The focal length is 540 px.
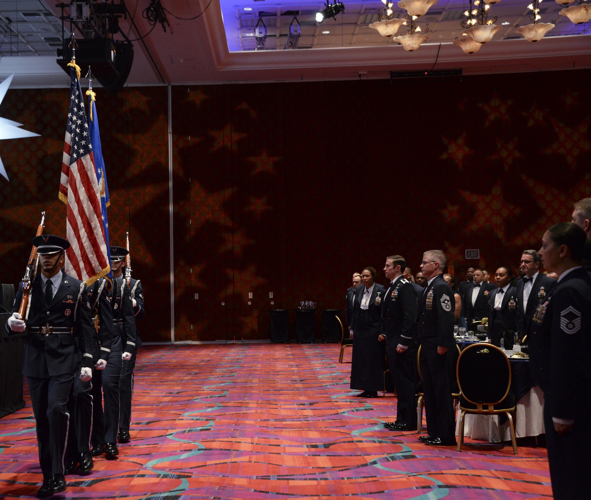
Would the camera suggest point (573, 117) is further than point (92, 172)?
Yes

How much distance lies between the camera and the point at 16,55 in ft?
45.3

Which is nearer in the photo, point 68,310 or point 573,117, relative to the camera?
point 68,310

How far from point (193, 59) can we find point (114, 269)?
9.34 meters

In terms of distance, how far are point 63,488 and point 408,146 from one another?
12631 millimetres

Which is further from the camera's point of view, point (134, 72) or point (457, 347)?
point (134, 72)

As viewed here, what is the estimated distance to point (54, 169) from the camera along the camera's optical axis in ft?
47.0

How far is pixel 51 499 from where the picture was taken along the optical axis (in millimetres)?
3693

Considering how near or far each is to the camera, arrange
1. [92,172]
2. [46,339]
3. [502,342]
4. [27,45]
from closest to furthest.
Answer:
[46,339] < [92,172] < [502,342] < [27,45]

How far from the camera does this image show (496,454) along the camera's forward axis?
4.70m

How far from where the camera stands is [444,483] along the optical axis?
12.9 feet

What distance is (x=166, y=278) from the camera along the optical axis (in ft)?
46.9

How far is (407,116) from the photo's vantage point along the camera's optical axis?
48.2ft

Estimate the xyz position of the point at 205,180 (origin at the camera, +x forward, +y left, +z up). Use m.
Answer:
(14.52, 2.39, 1.85)

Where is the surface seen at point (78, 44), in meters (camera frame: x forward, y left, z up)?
(8.30, 3.31, 3.14)

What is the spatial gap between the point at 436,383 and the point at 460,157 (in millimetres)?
10768

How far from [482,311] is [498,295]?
11.7 ft

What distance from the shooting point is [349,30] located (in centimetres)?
1306

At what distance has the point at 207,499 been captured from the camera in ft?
12.0

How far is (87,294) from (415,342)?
3.57m

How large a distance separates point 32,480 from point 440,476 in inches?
121

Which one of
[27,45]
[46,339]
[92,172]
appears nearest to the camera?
[46,339]

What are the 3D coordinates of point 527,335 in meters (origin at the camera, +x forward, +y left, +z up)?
(2.93, -1.25, -0.46)
